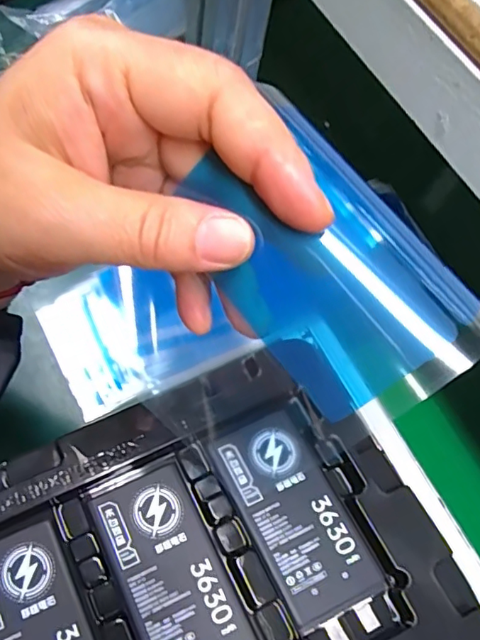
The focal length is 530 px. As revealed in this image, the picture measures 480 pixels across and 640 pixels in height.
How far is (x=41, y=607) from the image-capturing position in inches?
7.59

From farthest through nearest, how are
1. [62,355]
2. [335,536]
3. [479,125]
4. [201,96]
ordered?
[62,355]
[479,125]
[335,536]
[201,96]

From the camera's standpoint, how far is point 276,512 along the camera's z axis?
22.7 centimetres

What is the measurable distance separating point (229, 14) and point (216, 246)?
0.267 meters

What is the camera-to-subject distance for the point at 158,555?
0.210 metres

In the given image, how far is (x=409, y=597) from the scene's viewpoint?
0.707 feet

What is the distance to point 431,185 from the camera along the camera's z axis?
0.730m

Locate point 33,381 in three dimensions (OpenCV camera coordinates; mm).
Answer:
(-154, 46, 369)

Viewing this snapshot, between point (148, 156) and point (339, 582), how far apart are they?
0.597ft

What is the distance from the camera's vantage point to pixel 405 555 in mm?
223

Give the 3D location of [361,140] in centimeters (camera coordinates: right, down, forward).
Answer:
(14.0, -21.2, 69.0)

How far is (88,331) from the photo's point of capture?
394mm

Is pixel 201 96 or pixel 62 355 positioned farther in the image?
pixel 62 355

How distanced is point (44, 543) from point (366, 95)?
610mm

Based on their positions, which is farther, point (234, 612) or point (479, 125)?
point (479, 125)

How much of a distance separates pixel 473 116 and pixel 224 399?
0.168m

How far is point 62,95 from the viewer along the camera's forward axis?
135 millimetres

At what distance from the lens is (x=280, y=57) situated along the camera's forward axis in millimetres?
632

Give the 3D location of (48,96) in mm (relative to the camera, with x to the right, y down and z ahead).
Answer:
(-50, -57, 135)

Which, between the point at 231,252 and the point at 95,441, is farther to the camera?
the point at 95,441

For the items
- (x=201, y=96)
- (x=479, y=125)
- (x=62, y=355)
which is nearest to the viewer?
(x=201, y=96)

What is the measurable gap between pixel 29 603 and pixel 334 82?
620 mm
